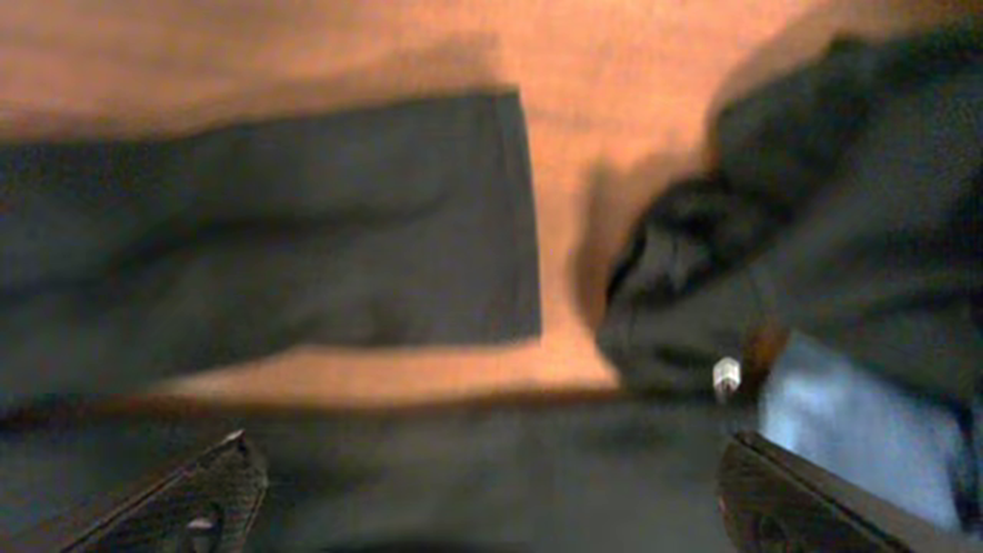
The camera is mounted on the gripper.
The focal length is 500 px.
Input: lateral delta fingertips to the black garment at (209, 248)
1) right: 16.7cm
2) left: 16.7cm
Output: 2)
Input: For alignment with the dark fabric at (572, 478), is a rightward move of the end effector required?
1) No
2) Yes
Output: 2)
Input: By how much should the gripper move forward to bring its tips level with the dark fabric at (572, 478)?
1) 25.4cm
2) 13.8cm
Output: 2)
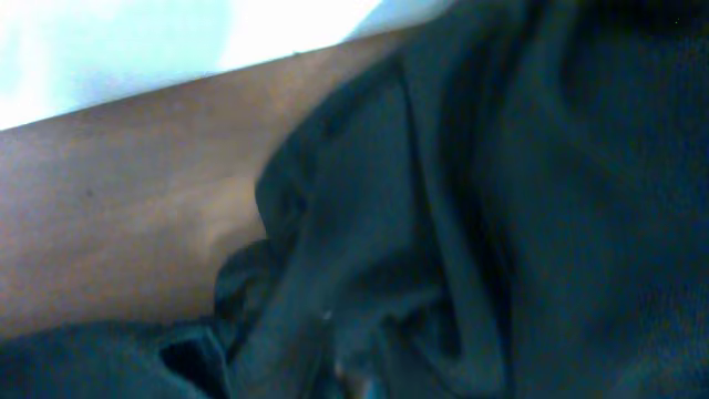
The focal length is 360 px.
Input: lateral delta fingertips to the dark garment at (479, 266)
1) right: 4.8cm
2) left: 4.8cm
Output: 1)
Input: By how much should the gripper move forward to bring its tips level with the dark garment?
1) 4.1cm
2) 2.2cm
Output: 1)
